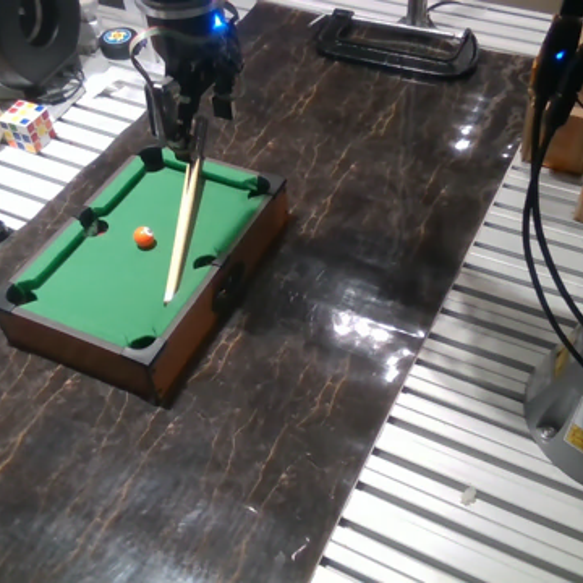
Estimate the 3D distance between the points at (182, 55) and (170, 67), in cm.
2.0
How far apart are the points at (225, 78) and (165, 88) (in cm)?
10.3
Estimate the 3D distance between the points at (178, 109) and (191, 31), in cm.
8.7
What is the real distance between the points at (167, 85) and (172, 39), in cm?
4.4
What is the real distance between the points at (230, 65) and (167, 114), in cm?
13.7
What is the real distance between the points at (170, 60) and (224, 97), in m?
0.120
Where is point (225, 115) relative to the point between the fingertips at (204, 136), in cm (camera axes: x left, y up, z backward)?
-2.1, 2.9, -2.3
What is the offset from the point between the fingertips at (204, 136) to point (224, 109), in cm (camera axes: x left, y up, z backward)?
-2.0, 3.5, -1.8
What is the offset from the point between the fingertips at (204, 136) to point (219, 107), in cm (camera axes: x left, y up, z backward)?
-1.4, 3.7, -1.9
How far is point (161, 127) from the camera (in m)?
0.758
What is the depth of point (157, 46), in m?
0.726
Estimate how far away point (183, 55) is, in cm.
72.1
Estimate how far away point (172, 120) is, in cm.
74.3
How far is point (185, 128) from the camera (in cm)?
77.0
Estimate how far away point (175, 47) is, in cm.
71.5
